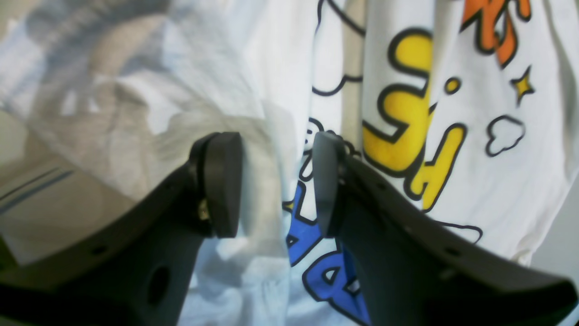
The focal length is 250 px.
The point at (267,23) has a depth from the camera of 108 mm.
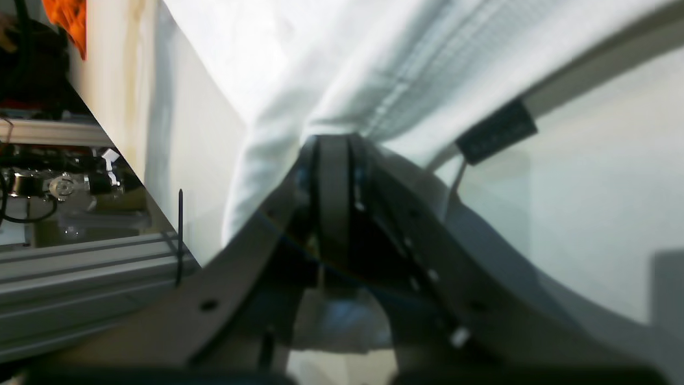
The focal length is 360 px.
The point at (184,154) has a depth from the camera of 295 mm.
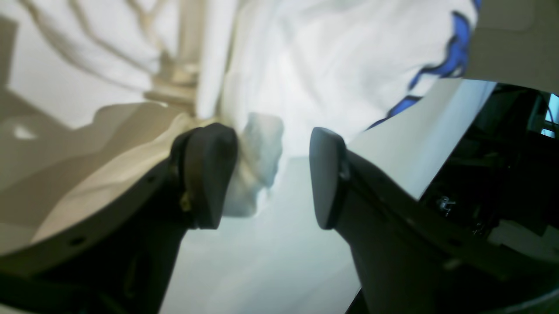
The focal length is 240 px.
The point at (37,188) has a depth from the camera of 115 mm.
